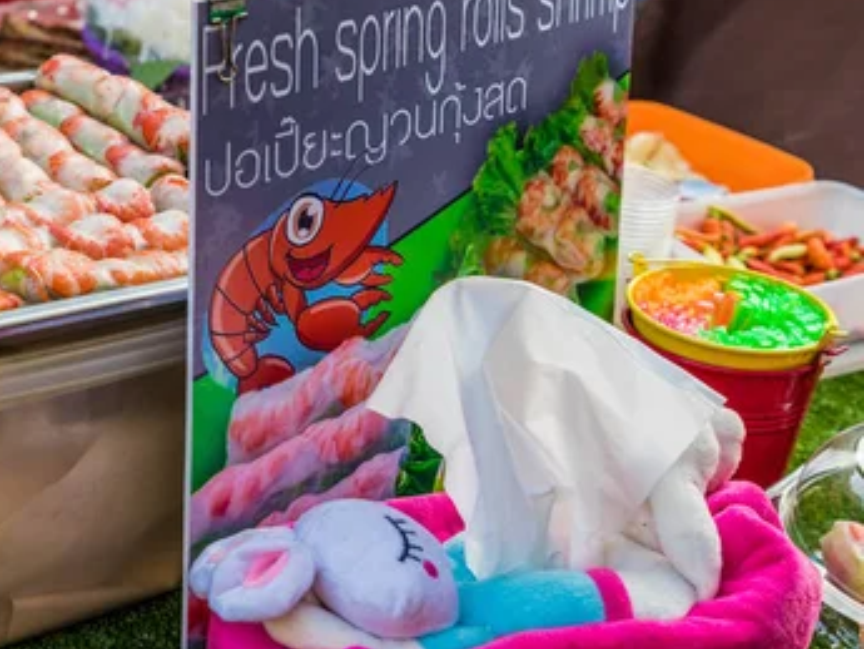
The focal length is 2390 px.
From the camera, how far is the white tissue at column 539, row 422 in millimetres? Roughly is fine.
1079

